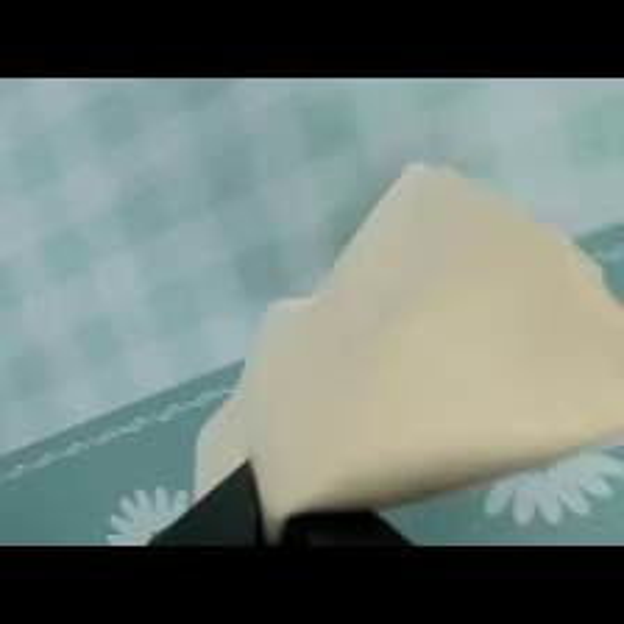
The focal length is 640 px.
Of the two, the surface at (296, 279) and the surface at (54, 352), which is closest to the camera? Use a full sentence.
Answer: Looking at the surface at (296, 279) and the surface at (54, 352), the camera sits closer to the surface at (296, 279).
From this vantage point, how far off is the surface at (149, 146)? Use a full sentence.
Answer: The camera is separated from the surface at (149, 146) by 517 mm.
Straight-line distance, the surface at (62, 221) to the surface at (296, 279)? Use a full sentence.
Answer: Measured in 3D, the distance from the surface at (62, 221) to the surface at (296, 279) is 215 mm.
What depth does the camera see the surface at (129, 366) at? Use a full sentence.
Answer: Looking through the camera, the surface at (129, 366) is about 562 mm away.
